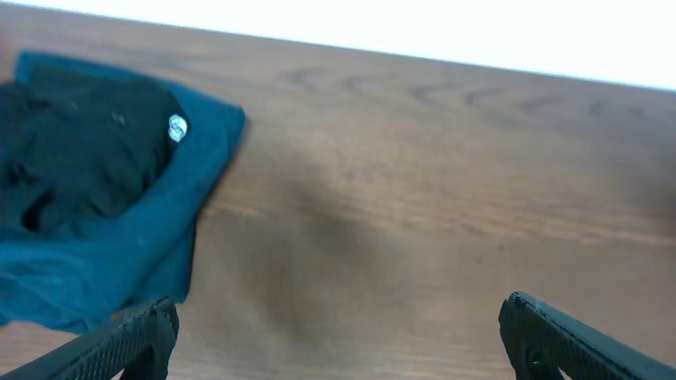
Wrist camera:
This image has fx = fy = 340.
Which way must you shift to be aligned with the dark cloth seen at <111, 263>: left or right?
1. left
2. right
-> 1.
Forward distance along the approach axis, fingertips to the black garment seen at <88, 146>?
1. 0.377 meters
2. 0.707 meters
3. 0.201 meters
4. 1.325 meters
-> 3.
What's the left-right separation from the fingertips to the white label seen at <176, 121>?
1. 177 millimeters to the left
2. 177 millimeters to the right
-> 1.
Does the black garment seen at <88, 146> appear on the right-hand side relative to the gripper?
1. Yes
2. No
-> 2.
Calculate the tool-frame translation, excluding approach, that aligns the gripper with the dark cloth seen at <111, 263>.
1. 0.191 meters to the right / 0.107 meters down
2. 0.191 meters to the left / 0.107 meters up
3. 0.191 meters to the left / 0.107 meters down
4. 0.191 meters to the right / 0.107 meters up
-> 3.
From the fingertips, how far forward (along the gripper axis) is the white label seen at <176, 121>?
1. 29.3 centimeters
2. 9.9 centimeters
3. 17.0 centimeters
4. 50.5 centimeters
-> 1.
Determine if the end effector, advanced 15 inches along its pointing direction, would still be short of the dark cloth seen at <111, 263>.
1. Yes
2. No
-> 2.
